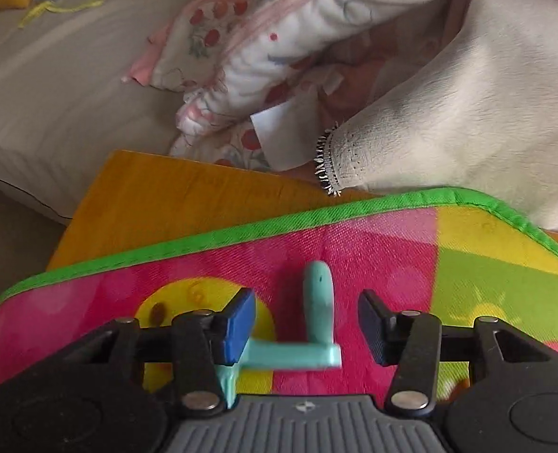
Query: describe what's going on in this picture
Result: a black gripper with blue fingertips is reaching over a colorful mat, with teal plastic-looking pieces between its fingers. behind the mat there's a strip of brown surface and some bunched-up fabric, including a pale cloth with a dark stitched edge and a white one with red patterns.
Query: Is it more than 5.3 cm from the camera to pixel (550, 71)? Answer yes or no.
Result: Yes
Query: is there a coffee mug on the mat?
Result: no, there's no coffee mug in view.
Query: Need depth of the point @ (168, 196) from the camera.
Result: Around 23.5 cm.
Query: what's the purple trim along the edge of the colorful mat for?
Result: the trim along the mat's edge is actually green, and it looks like it just finishes off the border.
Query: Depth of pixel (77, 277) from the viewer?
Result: I'd estimate 20.2 cm.
